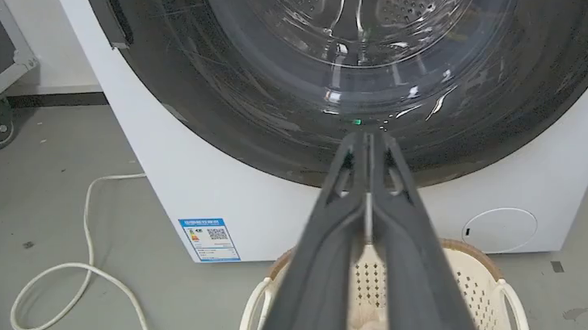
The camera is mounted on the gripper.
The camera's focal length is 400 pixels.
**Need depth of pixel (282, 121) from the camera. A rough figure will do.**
46 cm

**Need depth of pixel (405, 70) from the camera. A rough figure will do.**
45 cm

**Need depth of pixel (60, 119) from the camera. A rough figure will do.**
122 cm

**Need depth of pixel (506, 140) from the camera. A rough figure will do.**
39 cm

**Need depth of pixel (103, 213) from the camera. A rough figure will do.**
90 cm

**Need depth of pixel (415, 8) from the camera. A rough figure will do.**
40 cm

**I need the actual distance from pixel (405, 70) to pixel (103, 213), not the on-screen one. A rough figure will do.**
71 cm

